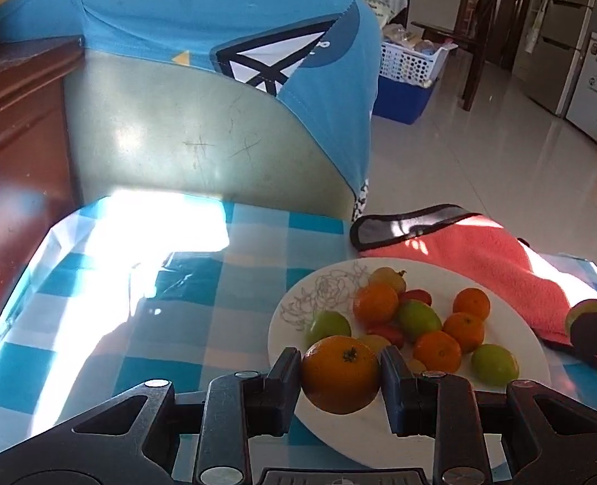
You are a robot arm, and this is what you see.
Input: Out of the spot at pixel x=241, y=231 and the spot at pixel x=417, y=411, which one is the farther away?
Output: The spot at pixel x=241, y=231
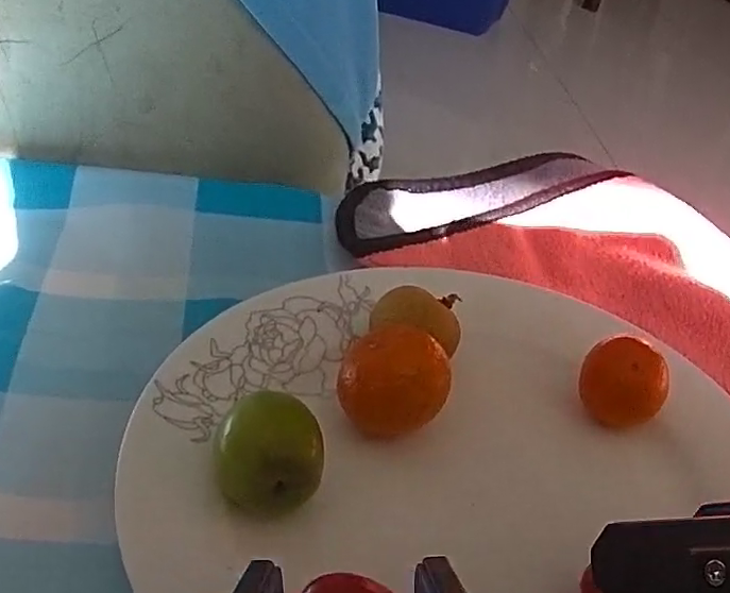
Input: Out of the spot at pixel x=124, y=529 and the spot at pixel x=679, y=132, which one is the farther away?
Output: The spot at pixel x=679, y=132
